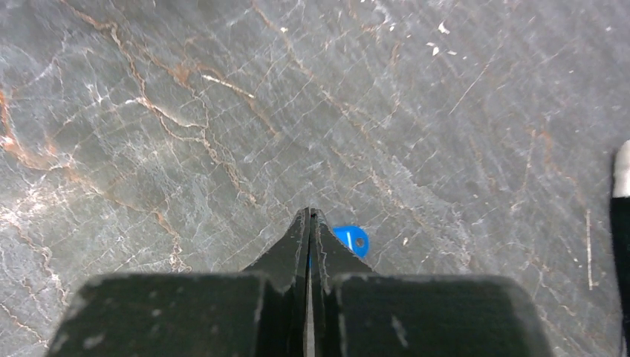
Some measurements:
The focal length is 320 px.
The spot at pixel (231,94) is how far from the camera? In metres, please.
0.20m
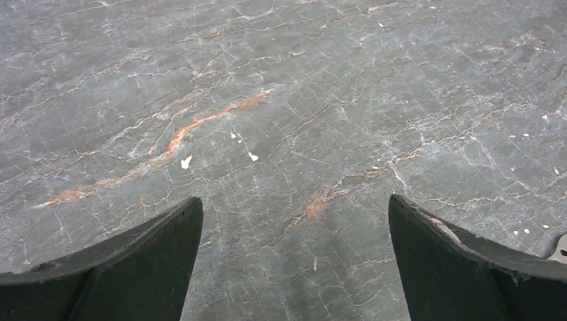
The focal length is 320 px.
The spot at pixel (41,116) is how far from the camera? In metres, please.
0.26m
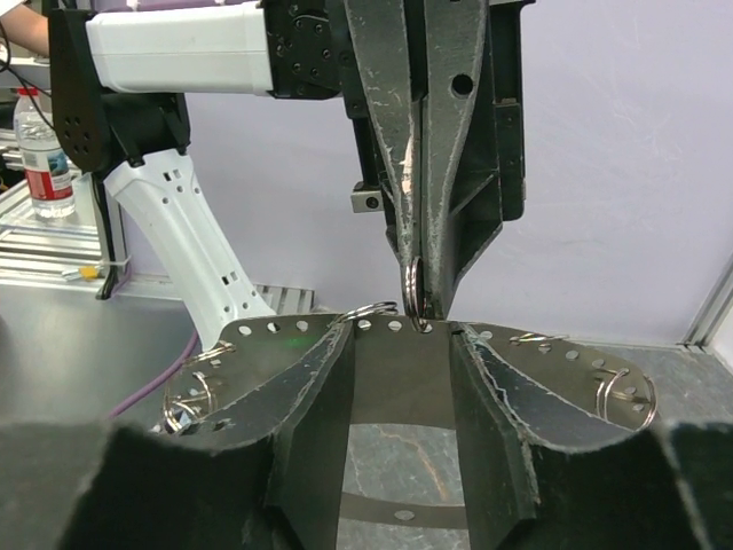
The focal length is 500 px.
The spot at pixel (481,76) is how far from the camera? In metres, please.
0.18m
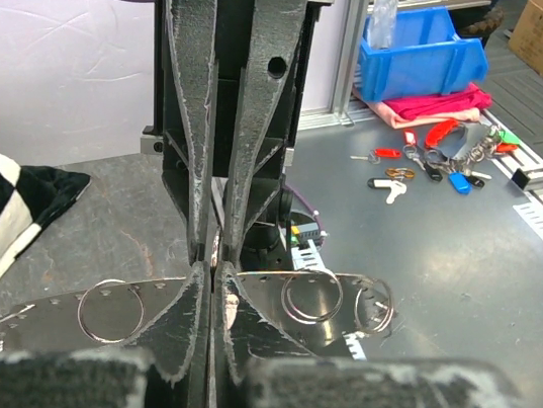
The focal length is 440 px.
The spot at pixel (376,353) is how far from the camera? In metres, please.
0.55m
